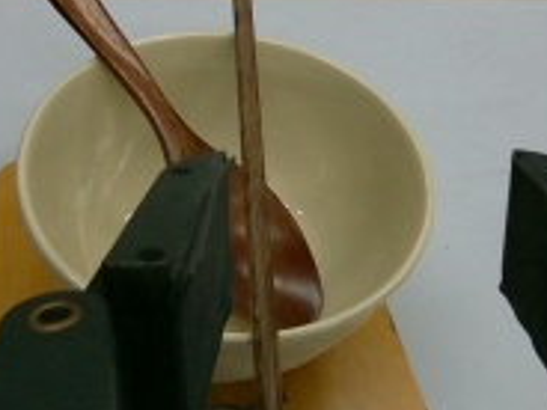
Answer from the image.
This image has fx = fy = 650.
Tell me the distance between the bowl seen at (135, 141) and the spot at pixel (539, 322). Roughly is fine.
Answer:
roughly 170 mm
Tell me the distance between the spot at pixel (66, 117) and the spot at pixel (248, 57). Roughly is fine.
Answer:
roughly 60 mm
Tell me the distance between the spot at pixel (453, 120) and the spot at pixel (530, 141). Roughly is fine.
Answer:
roughly 42 mm
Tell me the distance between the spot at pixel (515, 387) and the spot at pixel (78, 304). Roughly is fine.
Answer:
roughly 205 mm
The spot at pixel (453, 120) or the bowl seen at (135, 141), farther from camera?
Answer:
the spot at pixel (453, 120)
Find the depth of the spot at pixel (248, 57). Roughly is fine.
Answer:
roughly 212 mm
